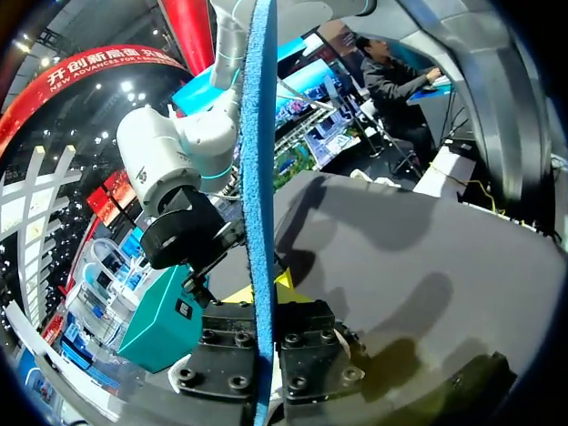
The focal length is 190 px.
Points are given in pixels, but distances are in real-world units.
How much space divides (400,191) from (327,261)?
0.715 ft

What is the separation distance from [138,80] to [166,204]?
5640mm

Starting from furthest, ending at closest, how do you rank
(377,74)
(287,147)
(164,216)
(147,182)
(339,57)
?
1. (339,57)
2. (287,147)
3. (377,74)
4. (147,182)
5. (164,216)

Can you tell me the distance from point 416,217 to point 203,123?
409 mm

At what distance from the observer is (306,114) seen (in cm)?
229.4

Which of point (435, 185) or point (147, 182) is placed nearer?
point (147, 182)

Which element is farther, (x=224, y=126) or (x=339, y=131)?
(x=339, y=131)

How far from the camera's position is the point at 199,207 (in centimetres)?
20.2

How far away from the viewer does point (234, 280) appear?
545 mm

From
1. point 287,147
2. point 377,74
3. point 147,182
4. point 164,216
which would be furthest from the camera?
point 287,147

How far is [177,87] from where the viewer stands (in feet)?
14.218

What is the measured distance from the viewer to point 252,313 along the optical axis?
0.257 ft

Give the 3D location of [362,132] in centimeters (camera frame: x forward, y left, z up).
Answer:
(234.0, -109.4, 110.7)

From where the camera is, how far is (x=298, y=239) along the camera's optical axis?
1.635 feet

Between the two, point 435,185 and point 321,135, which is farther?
point 321,135

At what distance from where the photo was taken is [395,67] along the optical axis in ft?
2.868

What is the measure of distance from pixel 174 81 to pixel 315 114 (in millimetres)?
4777

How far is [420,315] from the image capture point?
16.8 centimetres

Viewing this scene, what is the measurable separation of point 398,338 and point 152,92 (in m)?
6.494

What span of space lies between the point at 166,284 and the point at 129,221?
6359 millimetres

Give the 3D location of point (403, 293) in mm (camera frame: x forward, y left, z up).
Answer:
(208, -164, -109)

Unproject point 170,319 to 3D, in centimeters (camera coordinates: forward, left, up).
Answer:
(36.1, 27.6, -26.2)

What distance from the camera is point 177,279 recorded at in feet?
1.668
